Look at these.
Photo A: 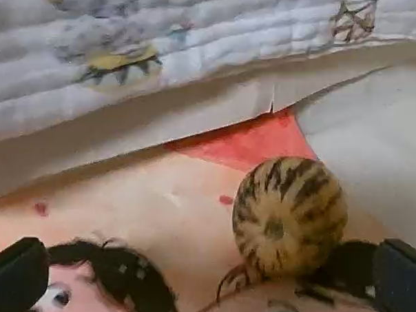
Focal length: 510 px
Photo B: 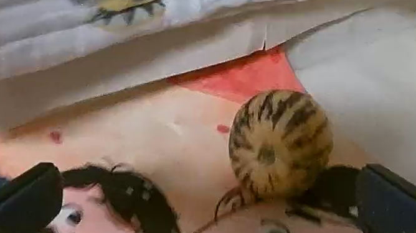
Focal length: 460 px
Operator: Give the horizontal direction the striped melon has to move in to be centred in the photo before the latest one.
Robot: left
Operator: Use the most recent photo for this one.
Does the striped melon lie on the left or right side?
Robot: right
